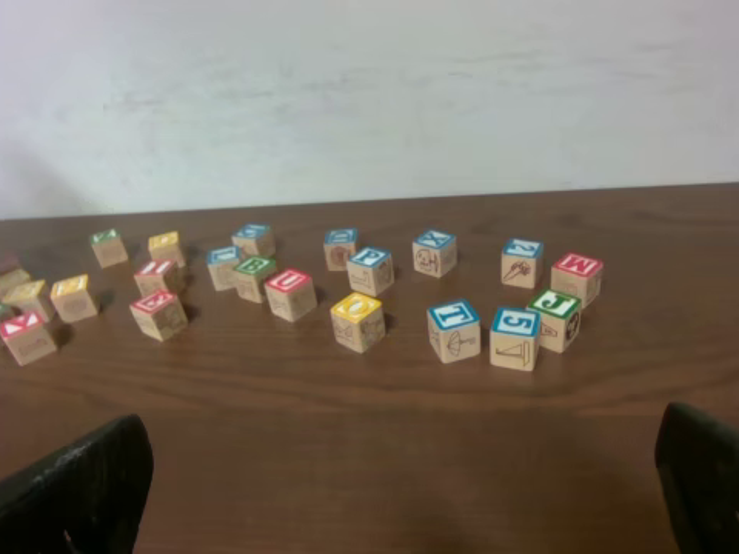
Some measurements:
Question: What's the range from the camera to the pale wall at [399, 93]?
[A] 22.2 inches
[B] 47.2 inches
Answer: A

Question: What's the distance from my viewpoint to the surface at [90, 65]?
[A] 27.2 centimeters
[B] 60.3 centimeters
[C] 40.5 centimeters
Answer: B

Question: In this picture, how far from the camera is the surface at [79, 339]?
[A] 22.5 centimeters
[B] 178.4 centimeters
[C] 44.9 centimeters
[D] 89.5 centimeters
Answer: C

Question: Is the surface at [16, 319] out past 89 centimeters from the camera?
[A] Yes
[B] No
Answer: B

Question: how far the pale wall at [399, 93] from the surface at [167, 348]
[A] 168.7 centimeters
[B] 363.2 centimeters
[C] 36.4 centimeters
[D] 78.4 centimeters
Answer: C

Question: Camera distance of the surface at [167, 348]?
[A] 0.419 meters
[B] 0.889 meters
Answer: A

